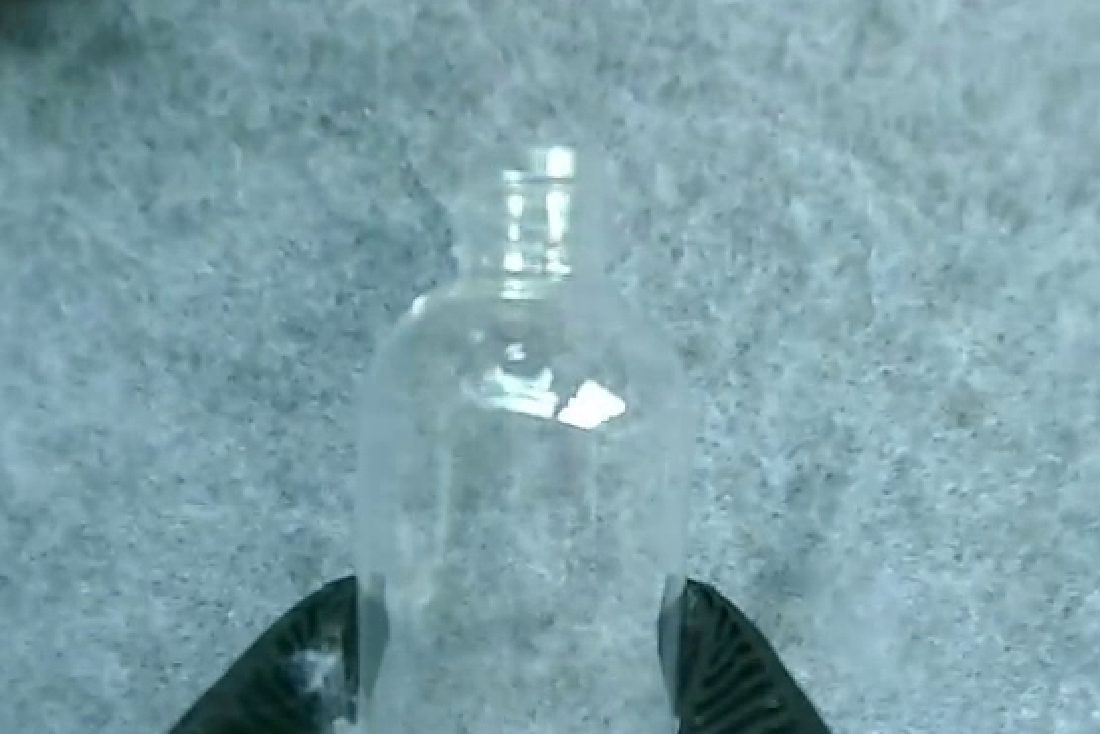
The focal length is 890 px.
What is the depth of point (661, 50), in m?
0.14
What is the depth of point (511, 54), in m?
0.14
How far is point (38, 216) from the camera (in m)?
0.14
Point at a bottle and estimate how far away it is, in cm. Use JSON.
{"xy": [525, 408], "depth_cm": 14.2}
